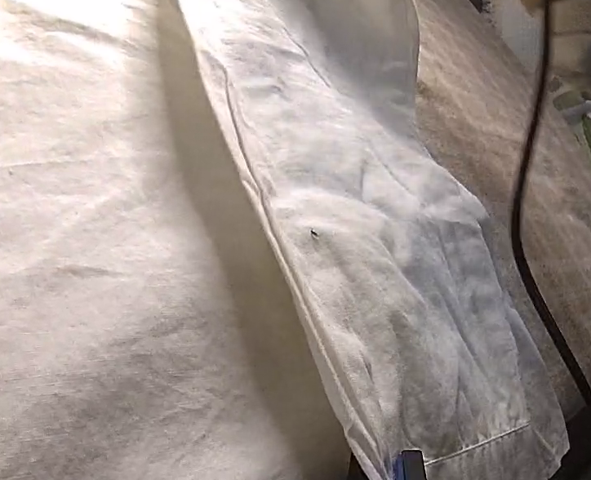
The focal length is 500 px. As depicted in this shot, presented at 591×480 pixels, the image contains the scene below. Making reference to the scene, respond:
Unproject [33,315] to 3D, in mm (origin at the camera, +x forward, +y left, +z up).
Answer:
(99, 58, -14)

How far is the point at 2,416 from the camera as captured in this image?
8.3 centimetres

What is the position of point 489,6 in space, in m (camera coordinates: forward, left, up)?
(0.725, -0.295, 0.400)

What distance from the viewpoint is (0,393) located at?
86 mm

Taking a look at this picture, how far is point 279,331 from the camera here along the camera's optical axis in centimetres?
13.7

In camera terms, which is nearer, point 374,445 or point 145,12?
point 374,445

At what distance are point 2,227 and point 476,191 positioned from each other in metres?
0.255

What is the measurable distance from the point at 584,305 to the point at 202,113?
28.3 centimetres

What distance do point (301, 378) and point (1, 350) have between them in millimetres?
78

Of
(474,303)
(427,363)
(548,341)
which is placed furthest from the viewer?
(548,341)

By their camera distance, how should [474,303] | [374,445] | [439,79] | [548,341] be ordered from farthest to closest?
[439,79] > [548,341] > [474,303] > [374,445]

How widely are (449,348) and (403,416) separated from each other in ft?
0.110

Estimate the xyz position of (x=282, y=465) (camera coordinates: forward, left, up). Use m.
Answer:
(0.113, 0.004, -0.054)

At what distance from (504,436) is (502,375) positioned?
0.075 ft

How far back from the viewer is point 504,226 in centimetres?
28.7

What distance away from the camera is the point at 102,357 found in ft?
0.339

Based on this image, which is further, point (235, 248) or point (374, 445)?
point (235, 248)

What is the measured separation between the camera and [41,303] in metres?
0.102

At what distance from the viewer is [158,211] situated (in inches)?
5.37

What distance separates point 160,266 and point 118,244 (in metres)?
0.012

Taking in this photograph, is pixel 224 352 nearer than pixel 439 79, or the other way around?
pixel 224 352

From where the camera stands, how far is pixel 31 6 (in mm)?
154

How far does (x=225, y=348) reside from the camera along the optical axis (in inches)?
4.89
